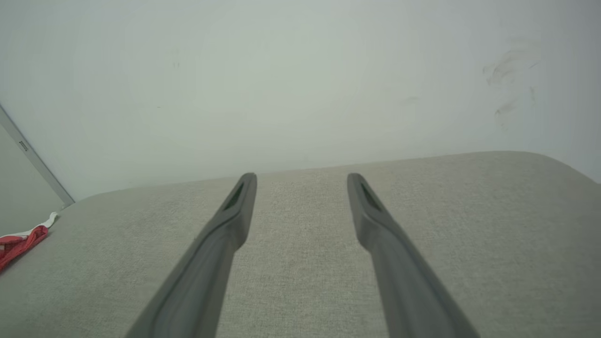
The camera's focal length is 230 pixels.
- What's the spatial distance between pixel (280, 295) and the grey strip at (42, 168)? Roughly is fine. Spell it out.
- one thousand one hundred three millimetres
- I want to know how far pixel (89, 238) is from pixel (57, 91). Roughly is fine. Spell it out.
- five hundred sixty millimetres
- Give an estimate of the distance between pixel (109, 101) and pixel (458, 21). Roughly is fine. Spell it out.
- eight hundred ninety-six millimetres
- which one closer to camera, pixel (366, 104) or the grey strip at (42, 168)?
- pixel (366, 104)
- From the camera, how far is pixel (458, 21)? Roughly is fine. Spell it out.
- four hundred forty-five millimetres
